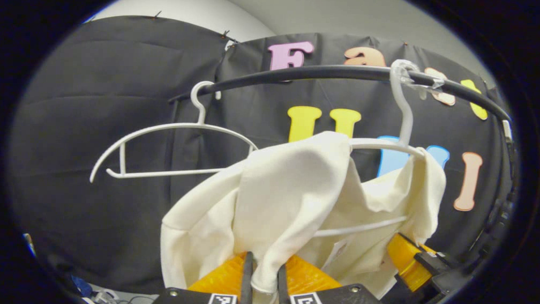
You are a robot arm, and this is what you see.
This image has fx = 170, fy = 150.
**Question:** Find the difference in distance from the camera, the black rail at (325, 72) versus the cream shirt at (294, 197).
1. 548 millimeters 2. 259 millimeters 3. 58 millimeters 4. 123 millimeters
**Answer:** 3

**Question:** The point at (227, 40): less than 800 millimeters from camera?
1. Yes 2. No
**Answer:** 2

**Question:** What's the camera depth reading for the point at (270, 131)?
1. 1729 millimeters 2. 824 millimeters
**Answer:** 2

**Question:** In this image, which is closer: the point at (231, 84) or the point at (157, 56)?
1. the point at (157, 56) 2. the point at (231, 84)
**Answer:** 2

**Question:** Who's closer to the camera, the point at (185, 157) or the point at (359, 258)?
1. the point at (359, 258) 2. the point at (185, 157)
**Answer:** 1

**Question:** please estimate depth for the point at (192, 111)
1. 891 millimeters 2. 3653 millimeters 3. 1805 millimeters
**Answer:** 1

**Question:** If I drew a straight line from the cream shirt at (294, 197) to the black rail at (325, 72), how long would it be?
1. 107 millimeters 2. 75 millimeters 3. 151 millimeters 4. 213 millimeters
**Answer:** 3

